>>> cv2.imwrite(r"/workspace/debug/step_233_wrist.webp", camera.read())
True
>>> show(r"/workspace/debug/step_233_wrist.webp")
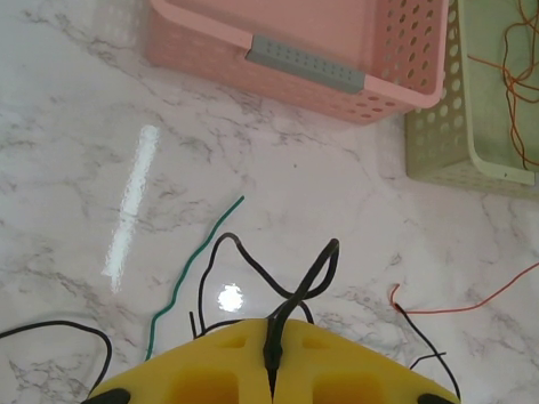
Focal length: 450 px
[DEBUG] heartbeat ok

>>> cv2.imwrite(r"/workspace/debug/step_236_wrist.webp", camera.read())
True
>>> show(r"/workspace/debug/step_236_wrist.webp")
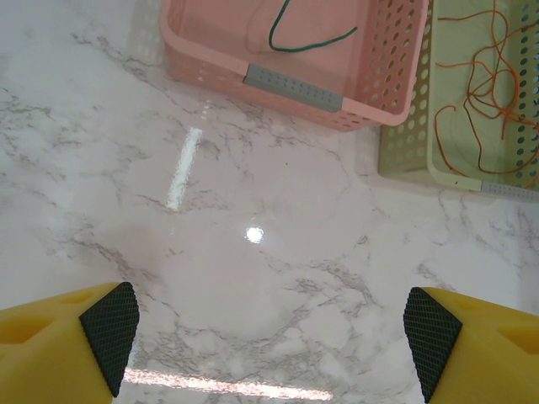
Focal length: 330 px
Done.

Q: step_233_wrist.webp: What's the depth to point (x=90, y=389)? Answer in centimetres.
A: 27.5 cm.
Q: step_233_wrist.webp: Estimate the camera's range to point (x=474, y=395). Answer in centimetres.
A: Around 38.1 cm.
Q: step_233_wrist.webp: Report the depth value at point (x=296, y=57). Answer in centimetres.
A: Its depth is about 27.5 cm.
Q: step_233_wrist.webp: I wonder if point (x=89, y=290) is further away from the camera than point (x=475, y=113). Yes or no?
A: no
